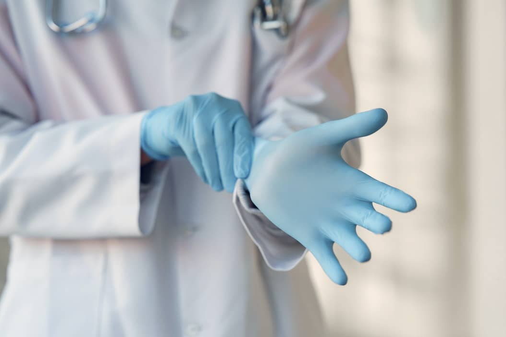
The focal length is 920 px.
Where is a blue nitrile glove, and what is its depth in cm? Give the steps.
Pixel: (324, 189)
Endpoints: (282, 140), (369, 258)
Span in the image = sqrt((369 - 282)^2 + (258 - 140)^2) = 147 px
Real span ≈ 13.1 cm
Distance = focal length * real span / span in the image = 920 * 13.1 / 147 = 82.0 cm
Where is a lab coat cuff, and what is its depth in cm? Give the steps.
Pixel: (130, 181)
Endpoints: (130, 115), (138, 235)
Span in the image = sqrt((138 - 130)^2 + (235 - 115)^2) = 120 px
Real span ≈ 12.3 cm
Distance = focal length * real span / span in the image = 920 * 12.3 / 120 = 94.3 cm
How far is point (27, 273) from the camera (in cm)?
99.4
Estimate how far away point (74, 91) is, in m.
1.005
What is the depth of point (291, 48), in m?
1.062
